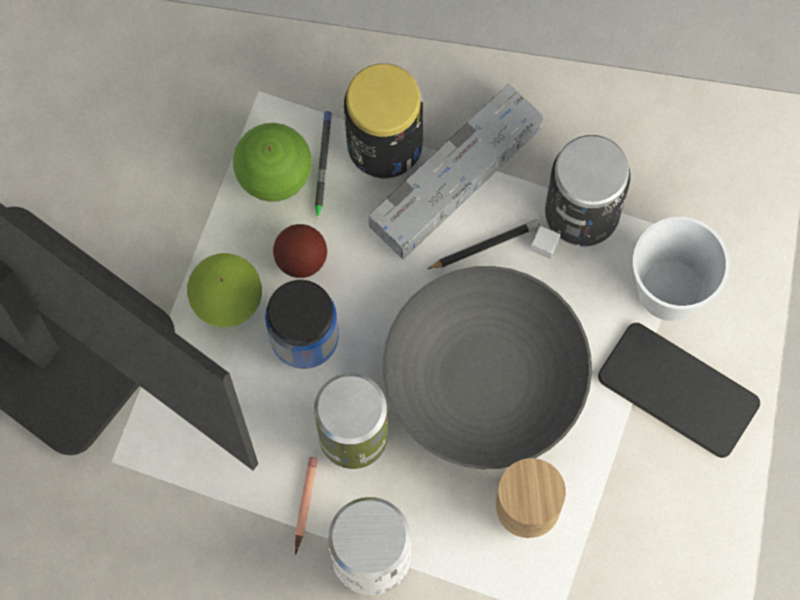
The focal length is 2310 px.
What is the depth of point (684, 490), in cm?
219.2
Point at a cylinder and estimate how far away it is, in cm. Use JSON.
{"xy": [530, 498], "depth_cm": 211.7}
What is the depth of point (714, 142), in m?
2.286
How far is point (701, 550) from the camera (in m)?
2.177
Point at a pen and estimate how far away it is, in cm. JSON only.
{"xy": [305, 501], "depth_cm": 218.2}
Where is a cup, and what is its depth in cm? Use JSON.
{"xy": [679, 267], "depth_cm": 224.7}
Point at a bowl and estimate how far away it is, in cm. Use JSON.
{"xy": [487, 367], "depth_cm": 222.1}
